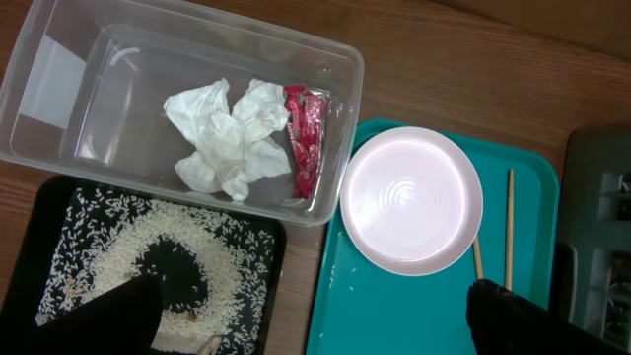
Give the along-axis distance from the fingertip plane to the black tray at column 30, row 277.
19.7 cm in the pointing direction.
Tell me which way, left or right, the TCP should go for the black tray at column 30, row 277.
Easy: left.
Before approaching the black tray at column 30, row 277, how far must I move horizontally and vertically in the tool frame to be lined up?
Move the gripper 31.9 cm to the left and 18.2 cm down.
